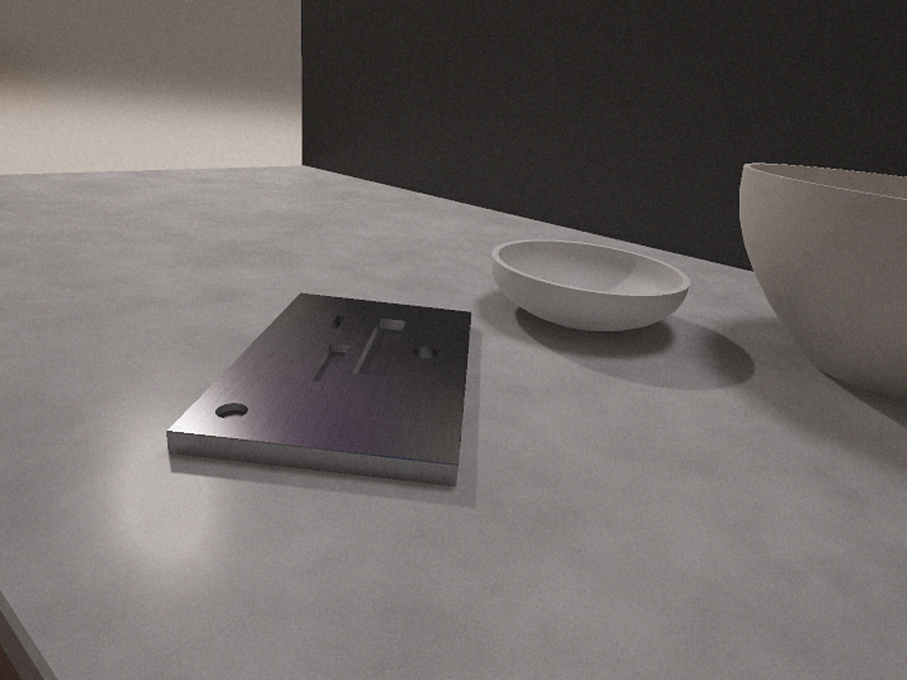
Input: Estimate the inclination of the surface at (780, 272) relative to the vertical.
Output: Roughly 31 deg.
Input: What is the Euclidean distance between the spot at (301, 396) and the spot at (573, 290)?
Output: Roughly 19.0 cm.
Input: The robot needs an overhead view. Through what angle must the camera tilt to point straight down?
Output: Roughly 67 deg.
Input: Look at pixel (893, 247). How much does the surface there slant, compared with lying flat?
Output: Roughly 74 deg.
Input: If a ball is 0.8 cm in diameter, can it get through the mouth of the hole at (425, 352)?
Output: Yes.
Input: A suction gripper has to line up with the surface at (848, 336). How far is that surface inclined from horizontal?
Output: Roughly 52 deg.
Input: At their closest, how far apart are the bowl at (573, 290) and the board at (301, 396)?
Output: Roughly 3.1 cm.
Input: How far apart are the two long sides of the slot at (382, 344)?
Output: Roughly 1.7 cm.
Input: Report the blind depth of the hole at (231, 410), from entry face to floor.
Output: Roughly 0.4 cm.
